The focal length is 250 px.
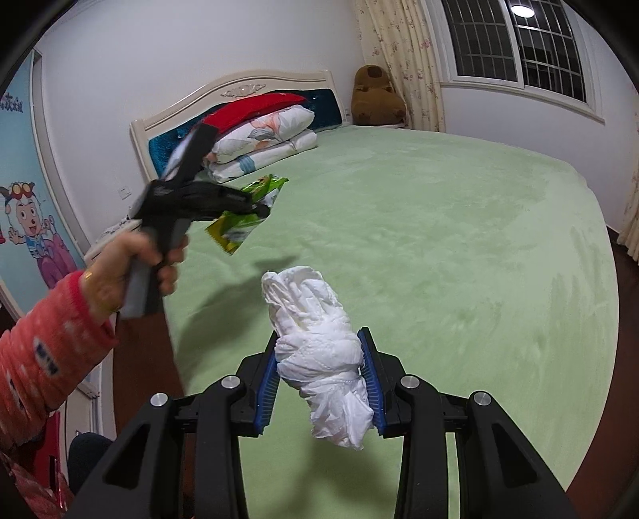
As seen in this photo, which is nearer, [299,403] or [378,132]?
[299,403]

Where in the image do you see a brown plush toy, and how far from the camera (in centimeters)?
(375, 95), 178.3 centimeters

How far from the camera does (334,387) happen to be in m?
0.09

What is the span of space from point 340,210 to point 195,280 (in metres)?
0.34

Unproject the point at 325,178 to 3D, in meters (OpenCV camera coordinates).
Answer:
(0.011, -0.326, 0.762)

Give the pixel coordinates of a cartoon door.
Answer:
[24, 208]

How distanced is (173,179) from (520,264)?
0.46m

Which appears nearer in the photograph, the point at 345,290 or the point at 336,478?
the point at 336,478

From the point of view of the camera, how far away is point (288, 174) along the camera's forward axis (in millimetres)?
910

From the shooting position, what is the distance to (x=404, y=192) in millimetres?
564

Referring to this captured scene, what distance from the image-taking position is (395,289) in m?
0.31

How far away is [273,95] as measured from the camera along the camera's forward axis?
1129 millimetres

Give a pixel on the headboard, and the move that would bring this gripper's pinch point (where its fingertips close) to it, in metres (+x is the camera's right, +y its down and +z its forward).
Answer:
(239, 88), offset (-0.618, -1.455, 1.223)

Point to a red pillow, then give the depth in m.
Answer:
(256, 109), 1.063 m

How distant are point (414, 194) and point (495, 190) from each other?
0.24m

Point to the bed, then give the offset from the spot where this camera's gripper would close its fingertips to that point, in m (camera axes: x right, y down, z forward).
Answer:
(459,239), offset (0.230, -0.102, 0.237)

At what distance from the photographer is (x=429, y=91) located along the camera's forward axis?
1.52 metres

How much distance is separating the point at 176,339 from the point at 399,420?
13.97 inches

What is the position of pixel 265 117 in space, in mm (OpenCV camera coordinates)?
(-307, -868, 1101)

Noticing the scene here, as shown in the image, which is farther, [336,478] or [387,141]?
[387,141]

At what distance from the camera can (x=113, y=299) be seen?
184 millimetres

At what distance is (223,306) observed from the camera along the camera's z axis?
0.35 m
